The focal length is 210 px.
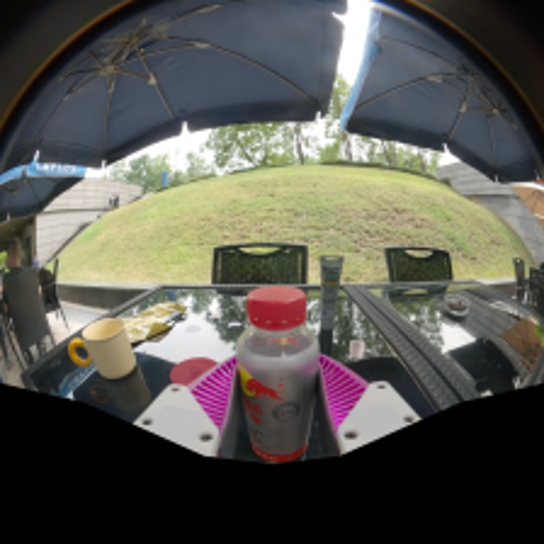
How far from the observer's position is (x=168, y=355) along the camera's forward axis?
35.1 centimetres

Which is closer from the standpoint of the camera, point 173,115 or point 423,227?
point 173,115

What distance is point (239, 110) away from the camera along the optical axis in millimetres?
1455

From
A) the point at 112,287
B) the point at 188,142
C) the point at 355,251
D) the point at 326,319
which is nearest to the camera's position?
the point at 326,319

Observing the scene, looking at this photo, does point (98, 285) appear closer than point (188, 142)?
Yes

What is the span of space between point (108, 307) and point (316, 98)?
3526mm

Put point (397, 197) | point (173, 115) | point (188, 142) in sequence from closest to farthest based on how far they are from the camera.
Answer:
point (173, 115), point (397, 197), point (188, 142)

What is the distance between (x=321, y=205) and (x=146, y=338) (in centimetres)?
380.4

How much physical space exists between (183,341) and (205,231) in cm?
346.3

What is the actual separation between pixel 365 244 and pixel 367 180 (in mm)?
1953

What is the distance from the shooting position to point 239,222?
3.67 metres

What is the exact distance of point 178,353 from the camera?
0.36 meters

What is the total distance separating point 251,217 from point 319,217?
1.20 metres

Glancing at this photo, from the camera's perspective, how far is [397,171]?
13.776ft

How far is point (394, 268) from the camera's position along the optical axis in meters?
0.90

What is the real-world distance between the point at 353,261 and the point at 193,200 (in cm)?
350.8

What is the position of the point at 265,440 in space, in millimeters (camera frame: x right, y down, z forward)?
(-5, 137, 130)

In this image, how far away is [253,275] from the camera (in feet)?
3.35

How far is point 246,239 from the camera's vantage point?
3408 millimetres

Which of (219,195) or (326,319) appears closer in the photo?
(326,319)

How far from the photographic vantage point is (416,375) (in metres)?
0.25

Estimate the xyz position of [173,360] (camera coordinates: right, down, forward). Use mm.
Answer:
(-183, 165, 338)

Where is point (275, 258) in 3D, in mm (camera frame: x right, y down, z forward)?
(16, -63, 1049)
